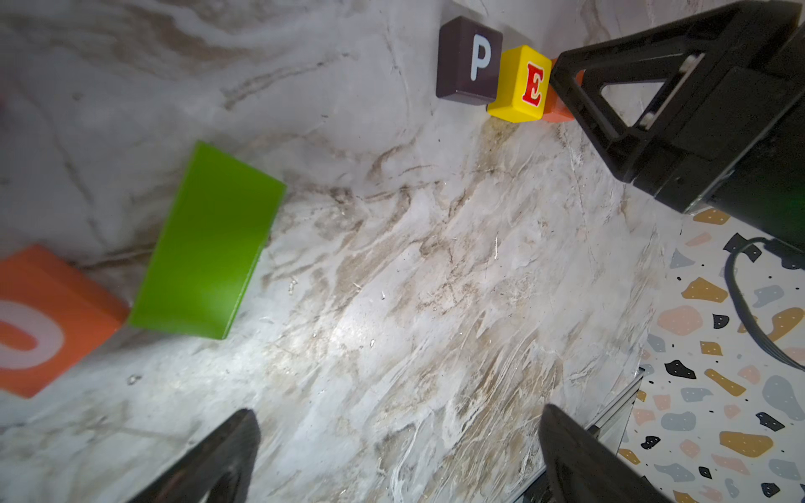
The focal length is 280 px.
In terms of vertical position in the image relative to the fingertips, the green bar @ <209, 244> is further up.
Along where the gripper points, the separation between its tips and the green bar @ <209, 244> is 1.0 in.
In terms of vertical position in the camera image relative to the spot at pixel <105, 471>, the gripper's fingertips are further up.
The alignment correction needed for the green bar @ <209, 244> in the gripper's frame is 2.5 in left and 1.9 in up.
